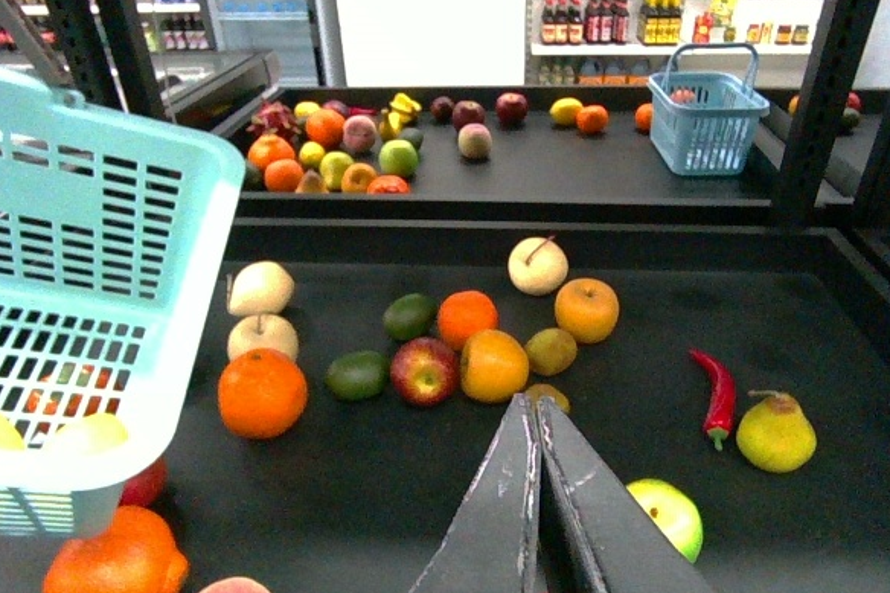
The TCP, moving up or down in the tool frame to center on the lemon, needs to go 24.1 cm down.
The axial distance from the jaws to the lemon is 24.1 cm.
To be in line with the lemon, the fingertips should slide 29.1 cm to the left.
